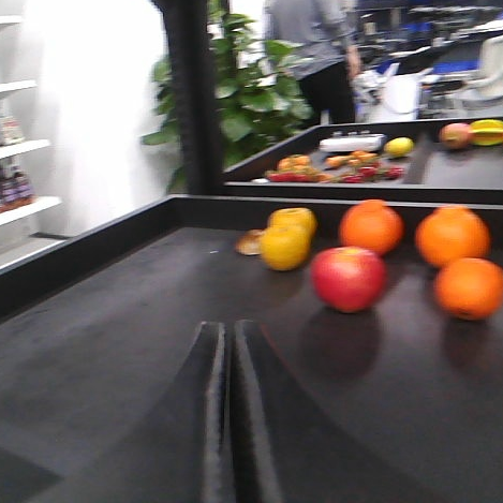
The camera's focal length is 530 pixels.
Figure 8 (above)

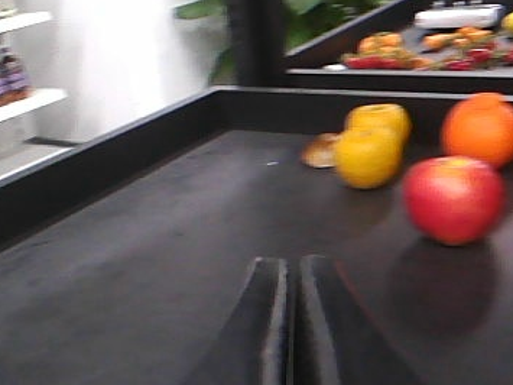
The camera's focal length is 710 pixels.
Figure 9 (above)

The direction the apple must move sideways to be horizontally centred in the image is left.
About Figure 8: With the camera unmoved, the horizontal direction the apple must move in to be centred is left.
